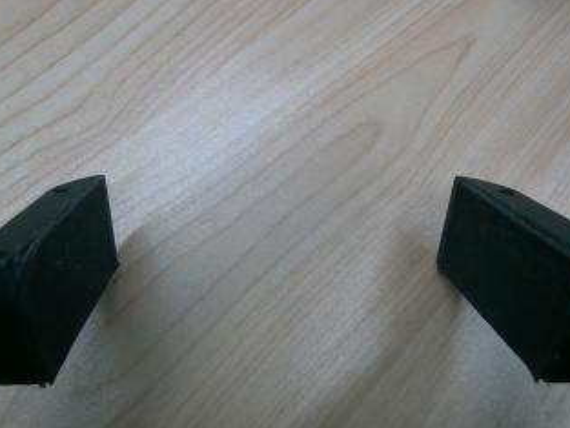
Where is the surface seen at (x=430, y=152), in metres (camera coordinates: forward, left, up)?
(0.116, -0.041, 0.018)

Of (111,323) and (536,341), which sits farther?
(111,323)

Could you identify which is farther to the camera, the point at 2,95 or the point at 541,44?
the point at 541,44

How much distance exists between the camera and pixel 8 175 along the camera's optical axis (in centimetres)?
10.1

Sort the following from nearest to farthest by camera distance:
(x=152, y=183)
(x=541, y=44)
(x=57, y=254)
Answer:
(x=57, y=254), (x=152, y=183), (x=541, y=44)

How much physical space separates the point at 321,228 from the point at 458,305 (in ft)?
0.123

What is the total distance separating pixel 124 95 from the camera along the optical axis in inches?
4.51

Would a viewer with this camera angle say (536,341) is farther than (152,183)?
No

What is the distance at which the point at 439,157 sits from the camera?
0.115 metres

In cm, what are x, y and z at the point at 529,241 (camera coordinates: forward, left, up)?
(6.5, -3.8, -0.4)

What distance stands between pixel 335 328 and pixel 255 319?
0.019 metres

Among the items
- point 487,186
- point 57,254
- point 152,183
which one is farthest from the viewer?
point 152,183

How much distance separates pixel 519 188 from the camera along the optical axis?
0.114 meters

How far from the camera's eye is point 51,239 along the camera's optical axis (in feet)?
0.188

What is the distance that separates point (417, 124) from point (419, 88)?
1.4 centimetres

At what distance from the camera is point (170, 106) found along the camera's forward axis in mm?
114

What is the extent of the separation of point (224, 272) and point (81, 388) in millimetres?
41

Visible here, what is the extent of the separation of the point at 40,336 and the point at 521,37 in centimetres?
16.0

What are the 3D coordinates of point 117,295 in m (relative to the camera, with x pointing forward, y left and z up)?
(0.092, 0.040, -0.020)

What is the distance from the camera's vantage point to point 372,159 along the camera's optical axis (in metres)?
0.113

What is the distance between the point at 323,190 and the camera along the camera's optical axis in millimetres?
108

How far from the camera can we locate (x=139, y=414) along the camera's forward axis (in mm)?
82

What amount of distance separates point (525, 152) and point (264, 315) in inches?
3.48
